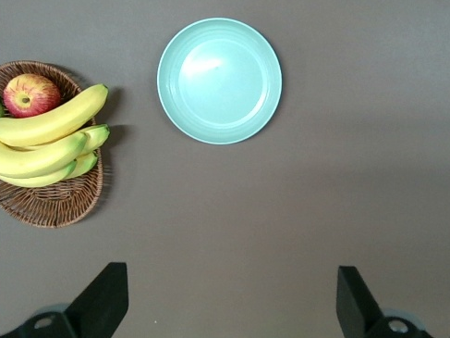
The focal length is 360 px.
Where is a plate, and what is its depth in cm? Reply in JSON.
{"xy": [218, 69], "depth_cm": 58.4}
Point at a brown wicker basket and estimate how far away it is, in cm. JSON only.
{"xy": [55, 206], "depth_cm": 62.4}
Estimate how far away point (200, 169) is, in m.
0.621
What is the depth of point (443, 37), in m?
0.574
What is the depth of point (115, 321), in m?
0.140
